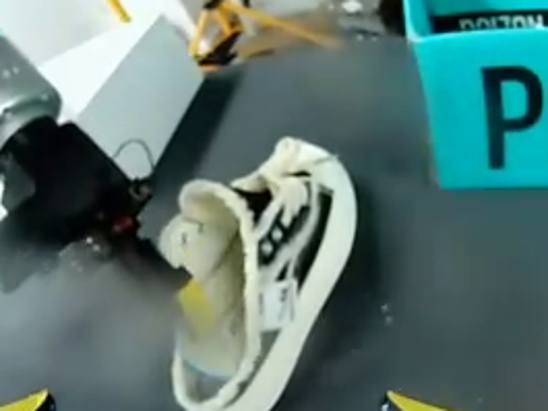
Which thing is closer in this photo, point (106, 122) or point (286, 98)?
point (106, 122)

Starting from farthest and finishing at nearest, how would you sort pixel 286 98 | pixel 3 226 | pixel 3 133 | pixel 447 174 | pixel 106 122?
1. pixel 286 98
2. pixel 106 122
3. pixel 447 174
4. pixel 3 133
5. pixel 3 226

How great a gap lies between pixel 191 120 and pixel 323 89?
0.204 m

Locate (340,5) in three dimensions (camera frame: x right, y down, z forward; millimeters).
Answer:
(294, -847, 1702)

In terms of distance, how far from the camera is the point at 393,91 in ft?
1.630

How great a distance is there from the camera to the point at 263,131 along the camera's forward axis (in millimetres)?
545

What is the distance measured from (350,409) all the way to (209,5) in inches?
85.39

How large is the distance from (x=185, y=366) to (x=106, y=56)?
485mm

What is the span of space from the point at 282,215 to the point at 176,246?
8.4 cm

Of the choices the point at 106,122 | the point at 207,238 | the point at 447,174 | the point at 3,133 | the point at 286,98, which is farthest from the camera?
the point at 286,98

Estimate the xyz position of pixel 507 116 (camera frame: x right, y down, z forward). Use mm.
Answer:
(180, -71, 297)

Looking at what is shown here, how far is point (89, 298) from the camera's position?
0.470 metres

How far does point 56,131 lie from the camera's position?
280mm

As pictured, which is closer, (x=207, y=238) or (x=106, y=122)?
(x=207, y=238)

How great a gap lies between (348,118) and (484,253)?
0.774ft

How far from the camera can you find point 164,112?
24.21 inches

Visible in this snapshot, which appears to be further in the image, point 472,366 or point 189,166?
point 189,166

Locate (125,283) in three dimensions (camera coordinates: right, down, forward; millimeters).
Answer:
(-165, 86, 462)

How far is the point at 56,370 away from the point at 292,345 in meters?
0.283

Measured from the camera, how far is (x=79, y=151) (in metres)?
0.279

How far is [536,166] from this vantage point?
32.2 cm

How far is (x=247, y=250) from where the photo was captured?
0.953ft

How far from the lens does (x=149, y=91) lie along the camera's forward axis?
58.6 cm
